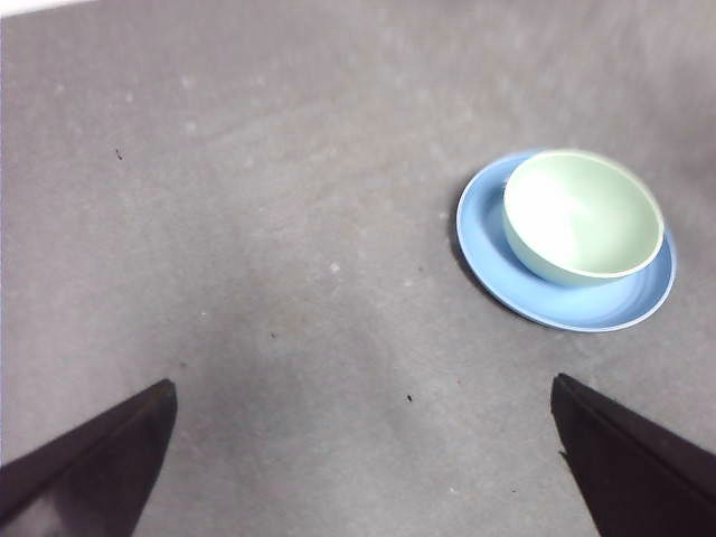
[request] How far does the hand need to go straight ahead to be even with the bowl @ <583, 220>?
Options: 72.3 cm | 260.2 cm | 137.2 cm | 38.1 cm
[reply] 38.1 cm
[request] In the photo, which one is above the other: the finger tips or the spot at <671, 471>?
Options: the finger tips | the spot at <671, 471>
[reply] the finger tips
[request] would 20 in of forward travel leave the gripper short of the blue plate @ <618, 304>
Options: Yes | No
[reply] No
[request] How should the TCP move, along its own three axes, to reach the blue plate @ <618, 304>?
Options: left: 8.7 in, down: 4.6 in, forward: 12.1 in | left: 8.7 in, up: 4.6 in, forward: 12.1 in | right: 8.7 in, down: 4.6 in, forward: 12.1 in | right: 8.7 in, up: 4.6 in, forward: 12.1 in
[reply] right: 8.7 in, down: 4.6 in, forward: 12.1 in
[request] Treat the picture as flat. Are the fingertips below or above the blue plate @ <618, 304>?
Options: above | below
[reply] below
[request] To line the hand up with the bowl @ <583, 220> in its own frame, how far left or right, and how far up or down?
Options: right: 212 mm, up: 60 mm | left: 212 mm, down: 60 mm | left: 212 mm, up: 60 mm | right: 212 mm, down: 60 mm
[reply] right: 212 mm, down: 60 mm
